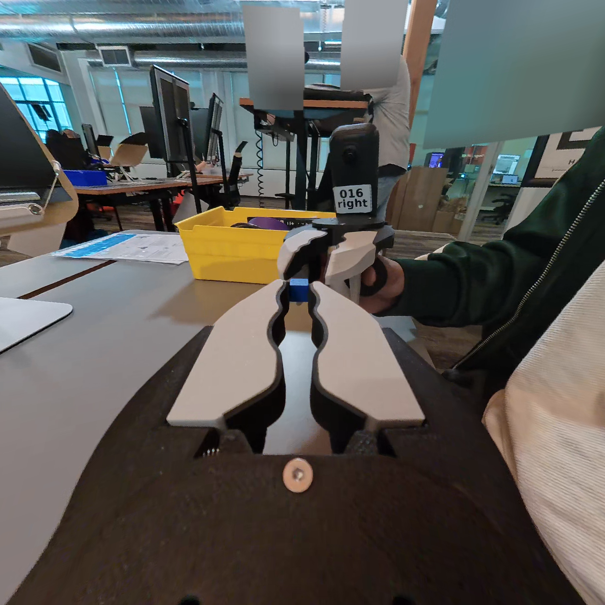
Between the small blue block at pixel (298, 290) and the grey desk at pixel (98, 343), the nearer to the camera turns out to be the small blue block.
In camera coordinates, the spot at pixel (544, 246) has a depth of 29.8 cm.
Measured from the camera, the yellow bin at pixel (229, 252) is 43.2 cm away.
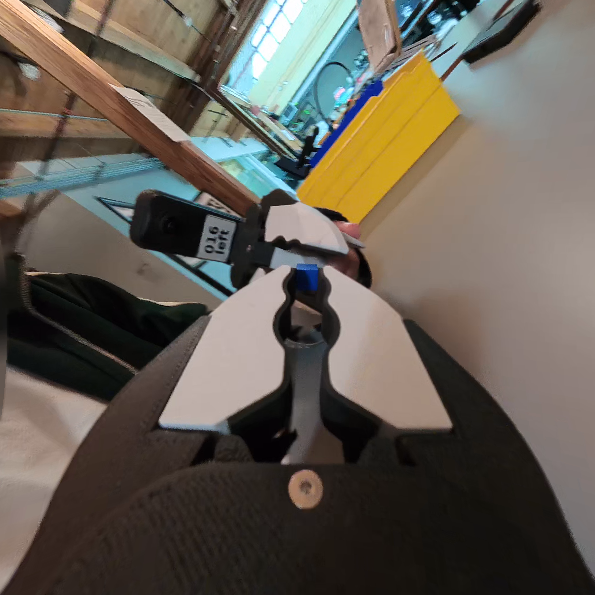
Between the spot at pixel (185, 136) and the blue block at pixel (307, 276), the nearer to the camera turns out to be the blue block at pixel (307, 276).
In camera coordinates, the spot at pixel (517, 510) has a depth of 5.2 cm.
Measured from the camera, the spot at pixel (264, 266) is 23.4 cm away.
